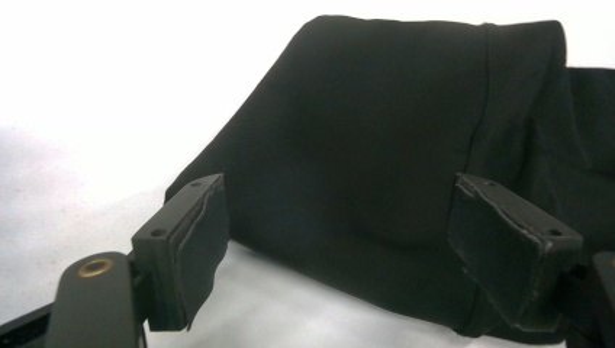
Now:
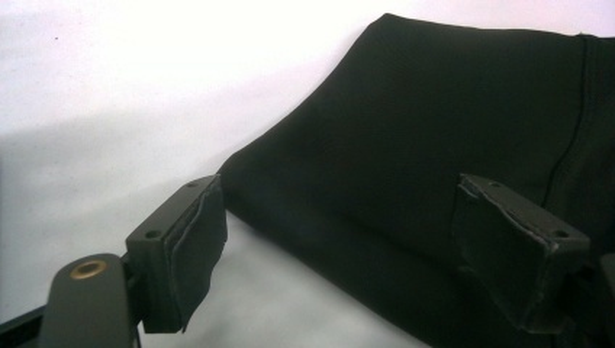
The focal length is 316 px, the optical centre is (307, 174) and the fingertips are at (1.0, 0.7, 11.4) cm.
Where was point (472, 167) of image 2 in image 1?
[407, 143]
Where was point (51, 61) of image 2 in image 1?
out of view
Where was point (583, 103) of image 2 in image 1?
[489, 81]
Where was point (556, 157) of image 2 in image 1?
[472, 128]
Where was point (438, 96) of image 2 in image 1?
[371, 86]
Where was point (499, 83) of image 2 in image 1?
[421, 71]
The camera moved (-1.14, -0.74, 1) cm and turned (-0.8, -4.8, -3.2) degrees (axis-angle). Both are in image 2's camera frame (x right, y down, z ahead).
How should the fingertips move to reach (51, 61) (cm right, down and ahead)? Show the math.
Same point in image 1: out of view, so can't triangulate
Estimated depth ≈ 14.5 cm
Right of the camera ≈ -11.9 cm
Down from the camera ≈ -5.2 cm
Offset = (right, down, depth) - fingertips = (-11.9, -5.2, 14.5) - (1.0, 0.7, 11.4) = (-12.9, -5.9, 3.1) cm
Between the fingers? no
